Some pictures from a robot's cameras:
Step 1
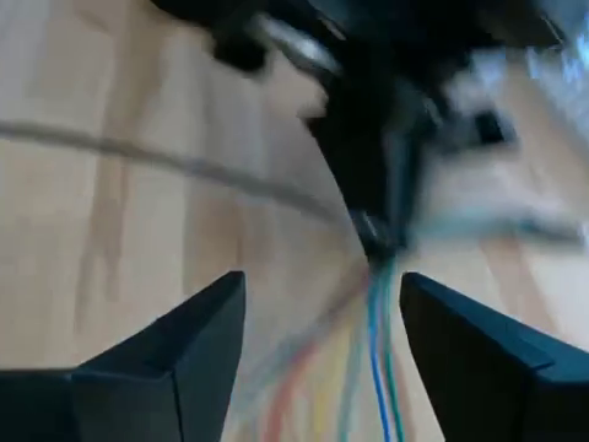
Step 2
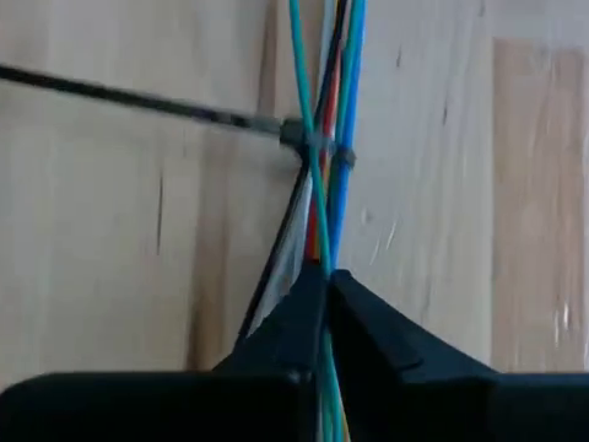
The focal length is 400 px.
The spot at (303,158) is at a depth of 10.1 centimeters.
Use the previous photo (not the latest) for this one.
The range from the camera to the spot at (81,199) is 19.0 centimeters.
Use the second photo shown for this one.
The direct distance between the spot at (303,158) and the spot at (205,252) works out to 3.4 centimeters.
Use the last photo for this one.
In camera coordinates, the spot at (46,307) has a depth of 9.5 centimeters.
